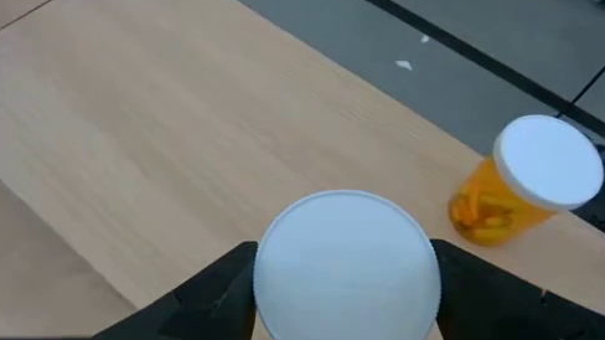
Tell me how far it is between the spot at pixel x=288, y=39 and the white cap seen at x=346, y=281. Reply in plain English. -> The white cap seen at x=346, y=281 lies at a distance from the spot at pixel x=288, y=39 of about 22.5 centimeters.
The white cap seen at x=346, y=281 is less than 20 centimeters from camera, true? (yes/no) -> Yes
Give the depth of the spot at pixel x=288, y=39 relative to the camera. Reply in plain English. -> The picture puts the spot at pixel x=288, y=39 at a depth of 28.5 centimeters.
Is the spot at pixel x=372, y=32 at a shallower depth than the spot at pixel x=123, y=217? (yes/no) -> No
